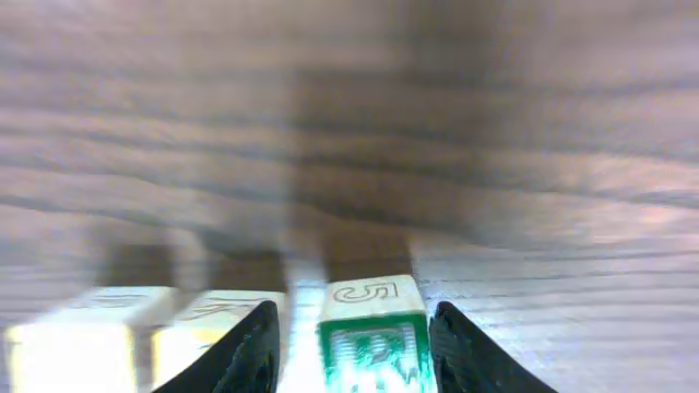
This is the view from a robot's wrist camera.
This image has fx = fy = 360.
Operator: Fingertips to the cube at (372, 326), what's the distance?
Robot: 1.1 cm away.
